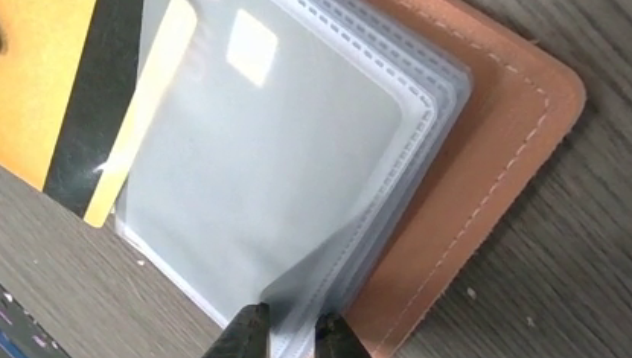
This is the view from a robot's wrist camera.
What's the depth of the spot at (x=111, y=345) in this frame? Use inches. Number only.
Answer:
10.1
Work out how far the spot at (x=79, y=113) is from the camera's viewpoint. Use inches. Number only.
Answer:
5.4
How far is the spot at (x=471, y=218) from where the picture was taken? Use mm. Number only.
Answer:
107
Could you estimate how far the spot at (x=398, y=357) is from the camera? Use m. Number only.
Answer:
0.148
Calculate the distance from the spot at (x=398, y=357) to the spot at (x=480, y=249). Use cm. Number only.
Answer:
4.4
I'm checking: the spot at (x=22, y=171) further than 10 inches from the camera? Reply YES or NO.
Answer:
NO
